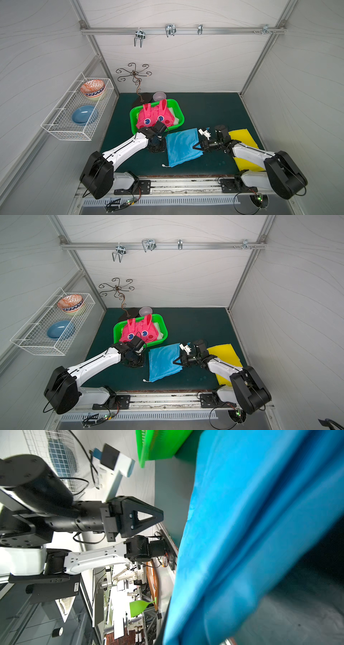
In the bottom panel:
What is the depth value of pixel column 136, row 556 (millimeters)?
401 mm
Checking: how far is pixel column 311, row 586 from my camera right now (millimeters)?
98 mm
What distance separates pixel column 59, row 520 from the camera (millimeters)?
226 mm
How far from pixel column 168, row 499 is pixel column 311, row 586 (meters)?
0.369 m
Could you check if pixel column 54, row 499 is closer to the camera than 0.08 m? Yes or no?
No
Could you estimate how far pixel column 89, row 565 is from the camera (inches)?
15.0 in
